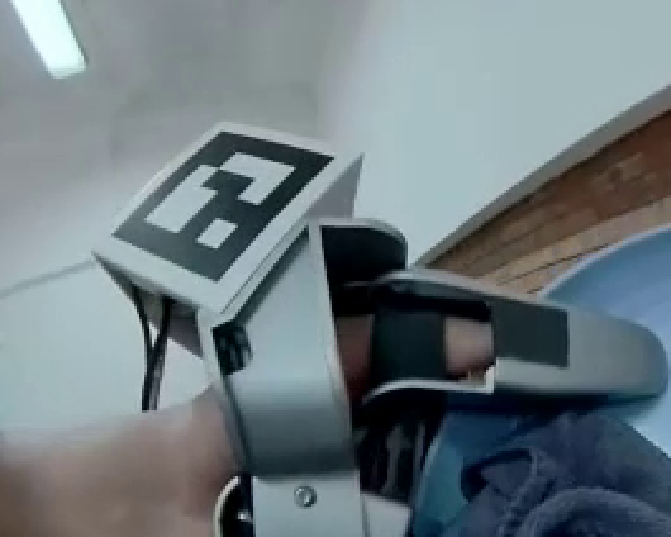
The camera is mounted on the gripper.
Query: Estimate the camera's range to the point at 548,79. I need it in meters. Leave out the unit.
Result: 0.742
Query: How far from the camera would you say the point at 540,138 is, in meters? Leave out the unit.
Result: 0.793
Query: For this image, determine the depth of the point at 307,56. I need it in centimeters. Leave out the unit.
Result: 298.5
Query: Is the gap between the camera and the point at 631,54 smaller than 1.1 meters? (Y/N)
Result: Y
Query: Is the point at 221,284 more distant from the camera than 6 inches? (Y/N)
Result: N
